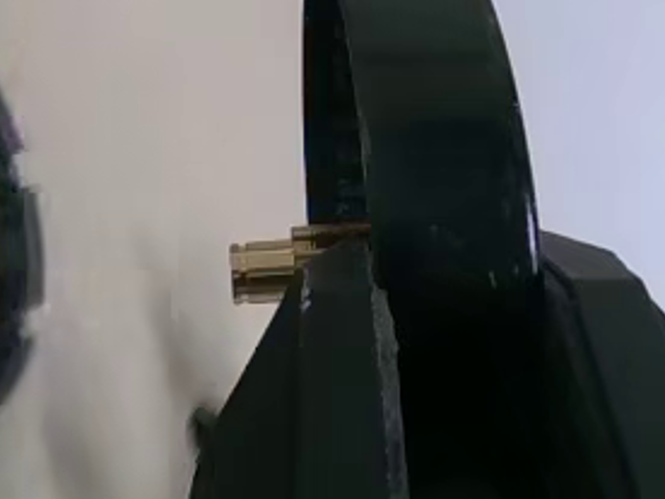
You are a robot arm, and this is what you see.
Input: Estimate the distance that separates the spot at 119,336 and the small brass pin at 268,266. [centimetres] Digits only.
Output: 20.1
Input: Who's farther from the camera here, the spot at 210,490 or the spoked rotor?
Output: Not in view
